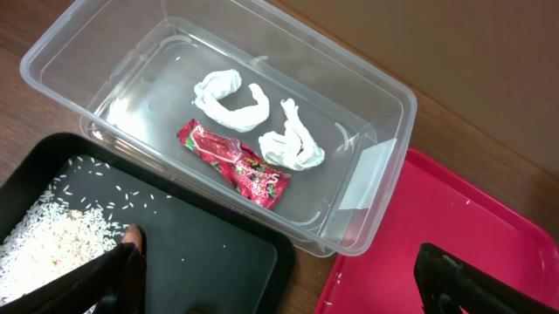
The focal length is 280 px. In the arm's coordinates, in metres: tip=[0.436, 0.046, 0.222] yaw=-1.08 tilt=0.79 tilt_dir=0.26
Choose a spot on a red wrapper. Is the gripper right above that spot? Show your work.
Red wrapper: at (260, 182)
Where the gripper would land: (231, 251)
Error right in the image ≈ 0.028 m
Error up in the image ≈ 0.074 m
Image right, in the arm's axes = (cos(yaw), sin(yaw)) = (cos(-1.08), sin(-1.08)) = (0.471, -0.882)
Image up, in the arm's axes = (-sin(yaw), cos(yaw)) = (0.882, 0.471)
Move = error right × image right + error up × image up = 0.028 × (0.471, -0.882) + 0.074 × (0.882, 0.471) = (0.078, 0.010) m
Goal = tip + move = (0.436, 0.046) + (0.078, 0.010) = (0.514, 0.056) m
Distance to move = √(0.078² + 0.010²) = 0.079 m
Lined up (within 0.02 m)? 0.079 ≥ 0.02, so no
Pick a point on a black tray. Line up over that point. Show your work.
Black tray: at (222, 258)
Where the gripper would land: (231, 251)
Error right in the image ≈ -0.009 m
Error up in the image ≈ -0.008 m
Image right, in the arm's axes = (cos(yaw), sin(yaw)) = (cos(-1.08), sin(-1.08)) = (0.471, -0.882)
Image up, in the arm's axes = (-sin(yaw), cos(yaw)) = (0.882, 0.471)
Move = error right × image right + error up × image up = -0.009 × (0.471, -0.882) + (-0.008) × (0.882, 0.471) = (-0.011, 0.004) m
Goal = tip + move = (0.436, 0.046) + (-0.011, 0.004) = (0.425, 0.050) m
Distance to move = √((-0.011)² + 0.004²) = 0.012 m
Lined up already (within 0.02 m)? 0.012 < 0.02, so yes
